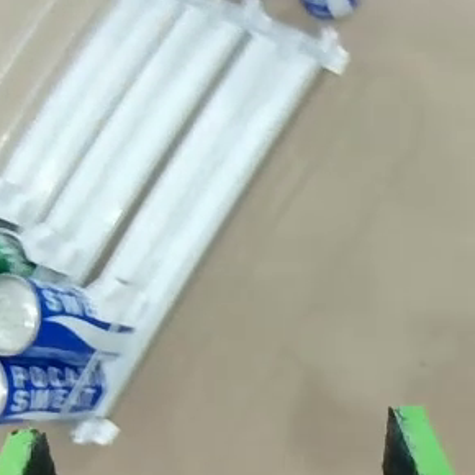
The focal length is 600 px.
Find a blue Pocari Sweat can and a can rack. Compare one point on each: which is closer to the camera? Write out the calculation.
Blue Pocari Sweat can: pixel (25, 318), depth ≈ 35.1 cm
Can rack: pixel (164, 113), depth ≈ 49.5 cm
Compare the depths: 35.1 < 49.5
Answer: blue Pocari Sweat can
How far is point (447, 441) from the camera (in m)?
0.407
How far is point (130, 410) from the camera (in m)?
0.476
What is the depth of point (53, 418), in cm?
41.5
